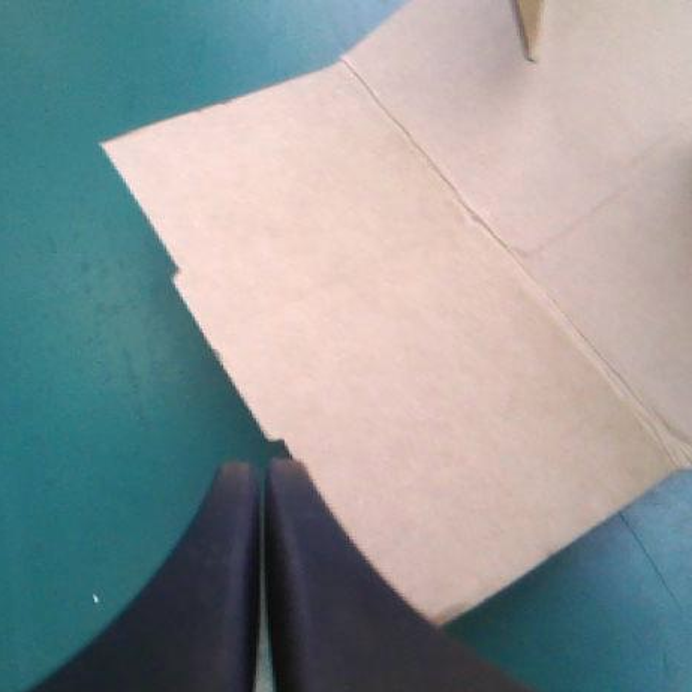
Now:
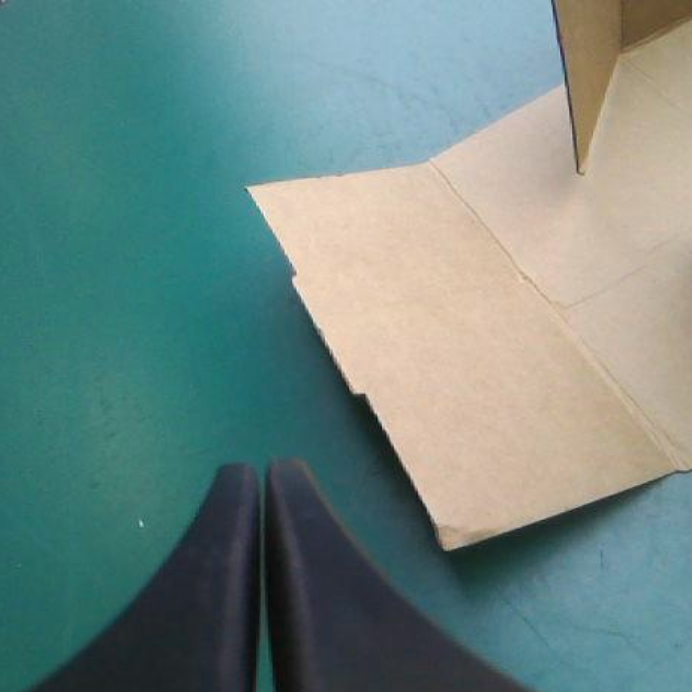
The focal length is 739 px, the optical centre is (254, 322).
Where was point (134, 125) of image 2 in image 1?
[38, 57]
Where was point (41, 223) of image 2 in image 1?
out of view
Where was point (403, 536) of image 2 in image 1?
hidden
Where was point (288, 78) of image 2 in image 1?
out of view
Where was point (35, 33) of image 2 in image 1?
out of view
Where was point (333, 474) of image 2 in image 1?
hidden
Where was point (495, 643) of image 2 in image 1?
out of view
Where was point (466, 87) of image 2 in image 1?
out of view
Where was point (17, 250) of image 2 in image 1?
out of view
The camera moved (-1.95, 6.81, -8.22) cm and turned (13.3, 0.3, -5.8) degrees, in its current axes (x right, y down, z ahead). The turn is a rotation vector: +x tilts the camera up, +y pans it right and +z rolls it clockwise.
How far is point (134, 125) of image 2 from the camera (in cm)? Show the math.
Match in image 1: (38, 57)
Lens distortion: small
With the camera's turn undone = (38, 57) rotated by (-13.3, -0.3, 5.8) degrees = (64, 219)
Disparity in y = 219 - 125 = 94 px
Pixels from centre = 219 - 322 = -103 px
Depth = (focal length * move down - pixels from centre * move ahead) / disparity = (739 * 6.81 - (-103) * (-8.22)) / 94 = (5032.59 - 846.66) / 94 = 4185.93 / 94 = 44.5 cm
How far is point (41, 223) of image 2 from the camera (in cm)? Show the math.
Match in image 1: out of view, so can't triangulate
Depth ~ 42.3 cm
